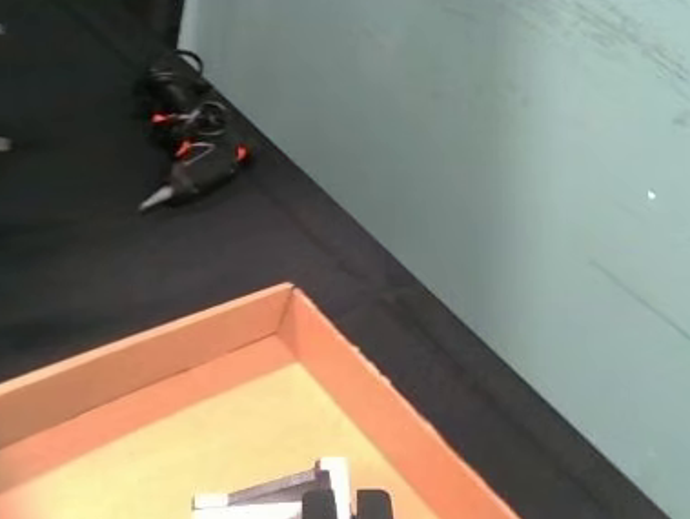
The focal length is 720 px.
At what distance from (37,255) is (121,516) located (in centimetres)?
17.7

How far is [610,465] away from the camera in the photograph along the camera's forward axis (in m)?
0.44

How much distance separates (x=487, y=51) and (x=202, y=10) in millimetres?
537

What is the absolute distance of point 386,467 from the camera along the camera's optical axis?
387 millimetres

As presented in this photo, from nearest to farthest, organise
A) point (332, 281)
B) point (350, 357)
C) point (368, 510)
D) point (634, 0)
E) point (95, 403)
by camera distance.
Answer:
point (368, 510) → point (95, 403) → point (350, 357) → point (332, 281) → point (634, 0)

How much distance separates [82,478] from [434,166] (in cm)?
60.2

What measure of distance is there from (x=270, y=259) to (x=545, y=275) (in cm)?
38.2

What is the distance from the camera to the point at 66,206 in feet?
1.50

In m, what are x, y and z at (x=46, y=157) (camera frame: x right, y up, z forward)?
(-0.210, 0.072, 0.490)

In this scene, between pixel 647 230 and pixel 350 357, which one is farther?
pixel 647 230

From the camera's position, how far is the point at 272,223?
1.696 ft

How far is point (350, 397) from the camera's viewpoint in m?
0.40

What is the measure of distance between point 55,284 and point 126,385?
8.9cm

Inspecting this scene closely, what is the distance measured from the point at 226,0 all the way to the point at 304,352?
0.79 meters

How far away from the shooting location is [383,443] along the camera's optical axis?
1.280ft

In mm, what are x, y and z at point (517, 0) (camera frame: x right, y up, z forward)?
(169, 254, 714)

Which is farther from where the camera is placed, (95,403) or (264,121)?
(264,121)

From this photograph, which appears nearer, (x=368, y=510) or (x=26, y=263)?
(x=368, y=510)

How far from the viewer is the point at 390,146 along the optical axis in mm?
883

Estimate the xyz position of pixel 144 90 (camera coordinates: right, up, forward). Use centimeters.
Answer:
(-15.3, 12.9, 53.7)

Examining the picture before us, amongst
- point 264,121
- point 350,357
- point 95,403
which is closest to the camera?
point 95,403

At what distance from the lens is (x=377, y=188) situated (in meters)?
0.92

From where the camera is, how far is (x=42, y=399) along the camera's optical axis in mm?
318
